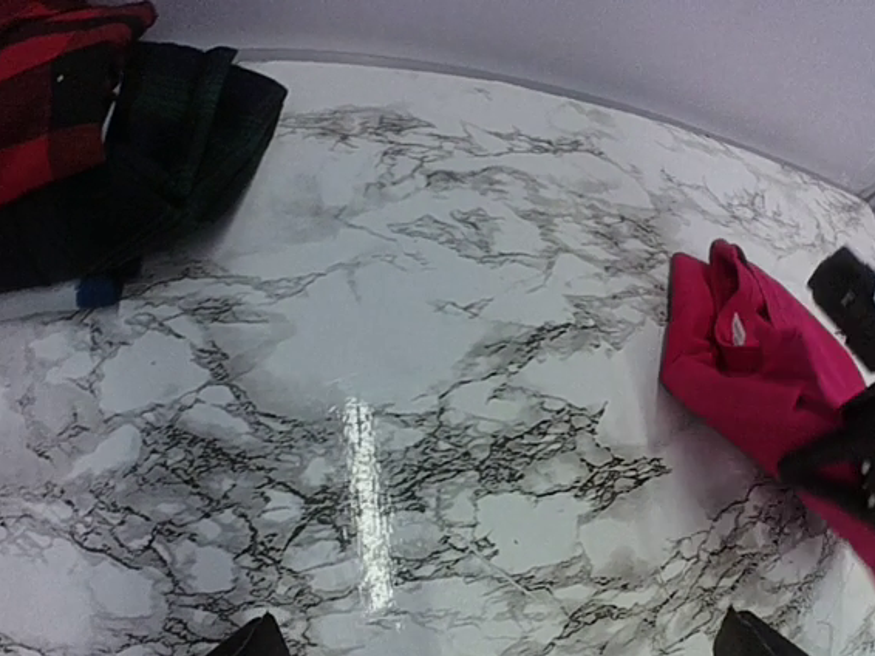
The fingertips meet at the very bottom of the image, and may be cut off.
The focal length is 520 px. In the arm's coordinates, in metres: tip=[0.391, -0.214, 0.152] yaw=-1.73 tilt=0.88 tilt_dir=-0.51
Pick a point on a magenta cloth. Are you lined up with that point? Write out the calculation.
Magenta cloth: at (750, 359)
Spot straight below the gripper: (382, 611)
Error right in the picture ≈ 0.212 m
Error up in the picture ≈ 0.138 m
Picture right, in the arm's axes = (cos(yaw), sin(yaw)) = (cos(-1.73), sin(-1.73)) = (-0.159, -0.987)
Picture up, in the arm's axes = (-sin(yaw), cos(yaw)) = (0.987, -0.159)
Move = error right × picture right + error up × picture up = 0.212 × (-0.159, -0.987) + 0.138 × (0.987, -0.159) = (0.102, -0.231) m
New position = tip + move = (0.391, -0.214) + (0.102, -0.231) = (0.493, -0.445) m
Length of the move = √(0.102² + (-0.231)²) = 0.253 m
Lined up (within 0.02 m)? 0.253 ≥ 0.02, so no
